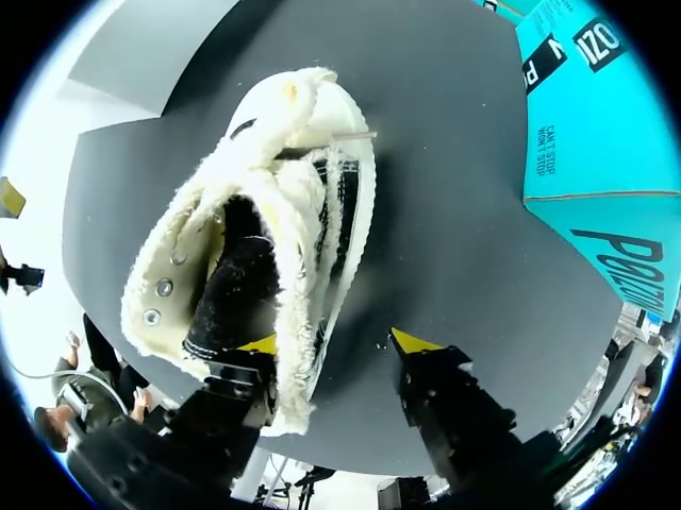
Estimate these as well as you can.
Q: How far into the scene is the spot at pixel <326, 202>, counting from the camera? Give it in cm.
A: 9.2 centimeters
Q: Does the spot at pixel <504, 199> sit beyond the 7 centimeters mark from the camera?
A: yes
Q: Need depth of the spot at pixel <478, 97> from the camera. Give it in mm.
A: 130 millimeters
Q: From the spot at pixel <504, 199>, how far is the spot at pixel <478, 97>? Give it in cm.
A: 9.2 centimeters
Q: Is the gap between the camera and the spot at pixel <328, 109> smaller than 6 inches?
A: yes
